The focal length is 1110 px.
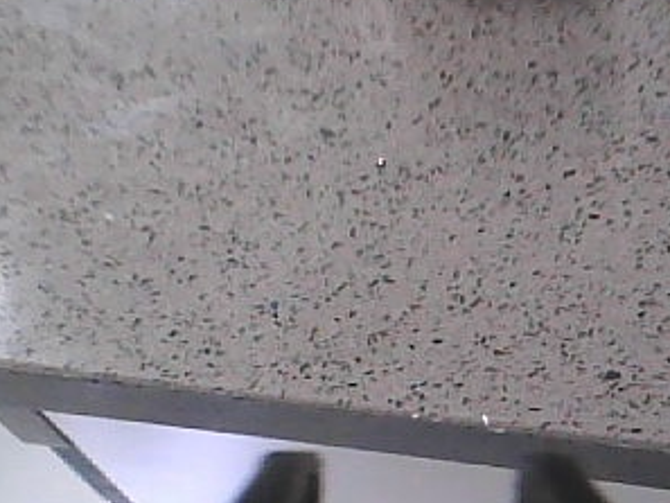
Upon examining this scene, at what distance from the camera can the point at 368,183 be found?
12.71 inches

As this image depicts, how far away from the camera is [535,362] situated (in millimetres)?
296

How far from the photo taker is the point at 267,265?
0.31 metres

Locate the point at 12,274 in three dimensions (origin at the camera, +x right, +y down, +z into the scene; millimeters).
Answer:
(-88, 6, 316)

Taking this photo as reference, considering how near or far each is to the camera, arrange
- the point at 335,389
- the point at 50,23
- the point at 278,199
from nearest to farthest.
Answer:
the point at 335,389, the point at 278,199, the point at 50,23

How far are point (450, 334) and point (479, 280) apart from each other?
0.02 metres

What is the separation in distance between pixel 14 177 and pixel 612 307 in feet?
0.57

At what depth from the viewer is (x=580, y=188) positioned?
319mm

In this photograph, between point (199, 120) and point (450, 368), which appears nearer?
point (450, 368)

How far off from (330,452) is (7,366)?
0.323 feet

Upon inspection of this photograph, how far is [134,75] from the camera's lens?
1.126 feet

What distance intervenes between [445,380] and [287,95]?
101 mm

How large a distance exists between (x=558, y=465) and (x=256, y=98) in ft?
0.80

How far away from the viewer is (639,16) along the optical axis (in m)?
0.34

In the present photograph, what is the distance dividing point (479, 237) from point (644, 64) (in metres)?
0.08

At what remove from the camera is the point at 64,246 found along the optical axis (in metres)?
0.32

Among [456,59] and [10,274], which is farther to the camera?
[456,59]

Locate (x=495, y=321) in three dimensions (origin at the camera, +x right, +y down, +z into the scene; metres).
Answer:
(0.044, 0.019, 0.302)

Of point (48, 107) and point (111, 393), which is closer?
point (111, 393)

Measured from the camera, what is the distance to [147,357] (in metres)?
0.30

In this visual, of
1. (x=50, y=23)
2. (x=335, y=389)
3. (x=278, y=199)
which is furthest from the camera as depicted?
(x=50, y=23)

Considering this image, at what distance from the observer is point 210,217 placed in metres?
0.32

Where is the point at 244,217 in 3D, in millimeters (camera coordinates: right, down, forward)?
(-25, -10, 320)
